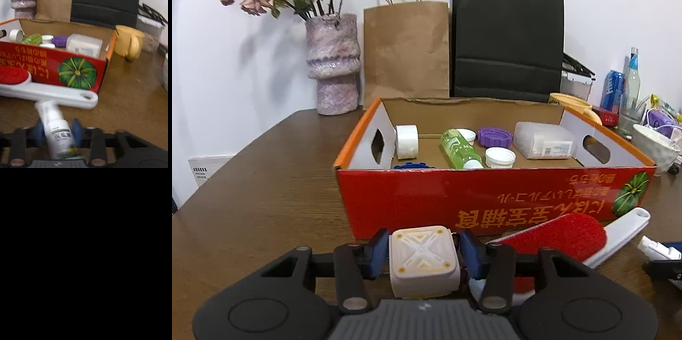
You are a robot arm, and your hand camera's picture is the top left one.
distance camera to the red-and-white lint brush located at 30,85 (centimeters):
19.0
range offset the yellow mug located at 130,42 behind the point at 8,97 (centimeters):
16.5
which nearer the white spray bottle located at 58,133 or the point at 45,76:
white spray bottle located at 58,133
